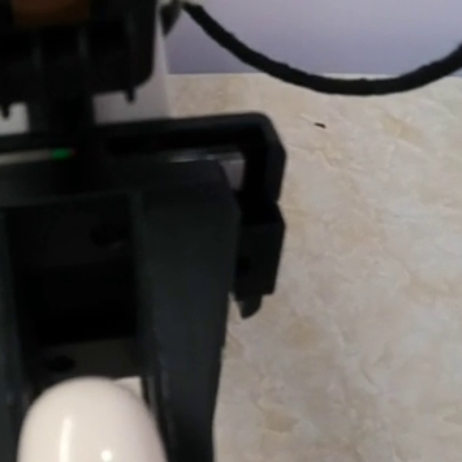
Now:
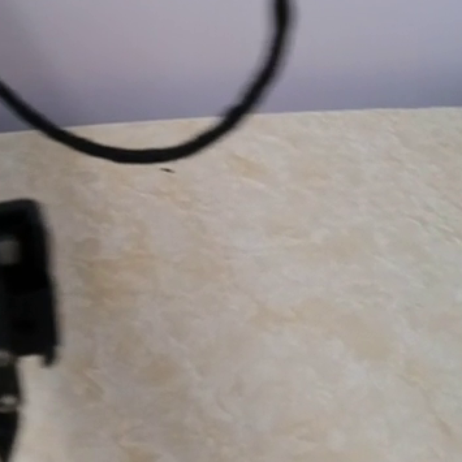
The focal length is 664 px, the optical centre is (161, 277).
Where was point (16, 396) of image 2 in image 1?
moved
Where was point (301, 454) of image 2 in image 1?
[445, 436]
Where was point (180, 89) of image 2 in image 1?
[334, 43]
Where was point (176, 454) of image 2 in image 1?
[316, 422]
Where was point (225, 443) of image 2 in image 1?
[368, 415]
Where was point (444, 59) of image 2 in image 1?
out of view
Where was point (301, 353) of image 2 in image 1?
[452, 329]
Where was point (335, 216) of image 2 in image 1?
out of view
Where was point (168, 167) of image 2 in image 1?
[321, 122]
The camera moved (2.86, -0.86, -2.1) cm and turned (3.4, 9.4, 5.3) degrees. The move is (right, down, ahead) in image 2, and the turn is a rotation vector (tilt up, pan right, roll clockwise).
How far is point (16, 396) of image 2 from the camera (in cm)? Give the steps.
Same point in image 1: it moved, so can't triangulate
Estimated depth ≈ 18.9 cm
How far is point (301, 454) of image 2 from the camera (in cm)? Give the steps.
Same point in image 1: (445, 436)
Lens distortion: too large to triangulate
Estimated depth ≈ 43.1 cm
